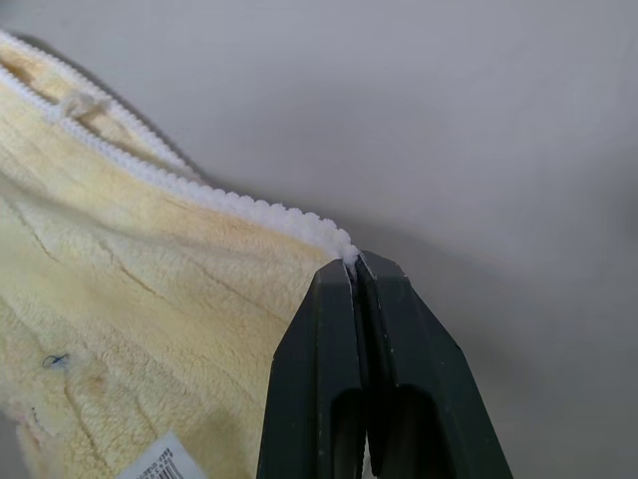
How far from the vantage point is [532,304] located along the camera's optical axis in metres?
0.120

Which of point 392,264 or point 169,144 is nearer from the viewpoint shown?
point 392,264

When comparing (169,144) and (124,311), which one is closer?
(124,311)

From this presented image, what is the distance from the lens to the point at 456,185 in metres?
0.144

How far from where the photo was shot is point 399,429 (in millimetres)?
61

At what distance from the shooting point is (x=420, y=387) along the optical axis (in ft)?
0.191

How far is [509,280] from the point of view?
0.411 feet

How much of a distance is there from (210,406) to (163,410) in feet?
0.050

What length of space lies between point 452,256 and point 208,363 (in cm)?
8.4

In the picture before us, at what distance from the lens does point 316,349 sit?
64mm

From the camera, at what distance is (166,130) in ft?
0.625

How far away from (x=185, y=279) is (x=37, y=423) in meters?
0.067

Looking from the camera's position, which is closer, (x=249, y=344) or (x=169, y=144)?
(x=249, y=344)

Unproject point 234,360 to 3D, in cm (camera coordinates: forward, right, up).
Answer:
(11.0, -2.3, -3.4)

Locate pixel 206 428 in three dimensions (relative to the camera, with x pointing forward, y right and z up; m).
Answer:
(0.106, -0.029, -0.052)

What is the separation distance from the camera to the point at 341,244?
0.098 meters

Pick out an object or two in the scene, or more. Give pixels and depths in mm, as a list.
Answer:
- whitish hem (250, 213): 126 mm

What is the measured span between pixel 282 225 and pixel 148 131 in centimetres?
10.5
